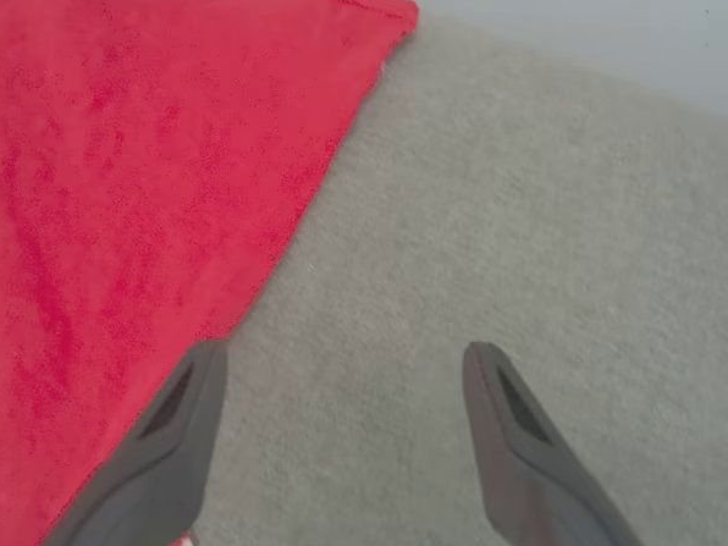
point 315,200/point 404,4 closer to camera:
point 315,200
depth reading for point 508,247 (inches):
10
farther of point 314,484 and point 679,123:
point 679,123
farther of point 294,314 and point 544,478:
point 294,314
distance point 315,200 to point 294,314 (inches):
2
